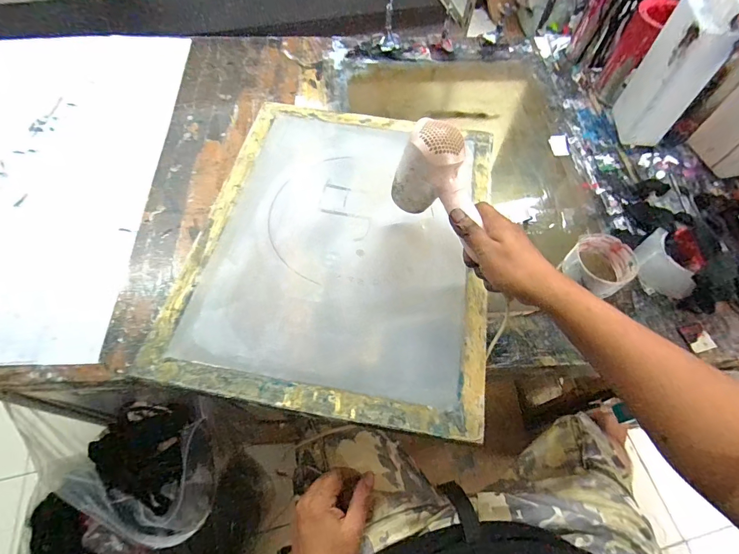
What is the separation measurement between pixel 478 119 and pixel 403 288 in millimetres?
420

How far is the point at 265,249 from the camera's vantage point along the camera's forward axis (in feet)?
1.758

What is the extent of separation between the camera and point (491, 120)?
2.383 feet

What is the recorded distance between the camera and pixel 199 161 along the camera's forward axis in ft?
2.179

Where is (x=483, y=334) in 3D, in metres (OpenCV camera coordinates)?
(0.143, 0.072, 0.476)

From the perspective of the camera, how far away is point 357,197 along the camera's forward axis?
587 mm

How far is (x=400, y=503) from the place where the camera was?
49.5cm

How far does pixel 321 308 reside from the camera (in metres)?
0.497

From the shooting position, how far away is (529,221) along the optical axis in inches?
23.78

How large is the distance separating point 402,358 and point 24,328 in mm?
507

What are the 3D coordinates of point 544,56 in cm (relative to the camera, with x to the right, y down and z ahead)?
(38.3, -48.3, 83.0)

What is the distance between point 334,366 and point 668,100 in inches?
25.74

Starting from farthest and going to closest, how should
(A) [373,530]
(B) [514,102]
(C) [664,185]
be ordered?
1. (B) [514,102]
2. (C) [664,185]
3. (A) [373,530]

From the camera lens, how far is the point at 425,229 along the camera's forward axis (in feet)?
1.824

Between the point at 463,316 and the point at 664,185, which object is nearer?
the point at 463,316

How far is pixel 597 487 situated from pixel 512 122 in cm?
63.3

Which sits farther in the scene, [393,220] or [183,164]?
[183,164]

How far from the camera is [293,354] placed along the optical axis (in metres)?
0.464

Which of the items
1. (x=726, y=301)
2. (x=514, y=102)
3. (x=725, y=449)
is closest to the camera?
(x=725, y=449)

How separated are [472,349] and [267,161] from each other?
0.428m

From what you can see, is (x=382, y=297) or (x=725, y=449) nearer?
(x=725, y=449)

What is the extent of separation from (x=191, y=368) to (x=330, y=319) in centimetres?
17.4

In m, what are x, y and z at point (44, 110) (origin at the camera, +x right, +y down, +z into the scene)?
(-0.611, -0.313, 0.713)
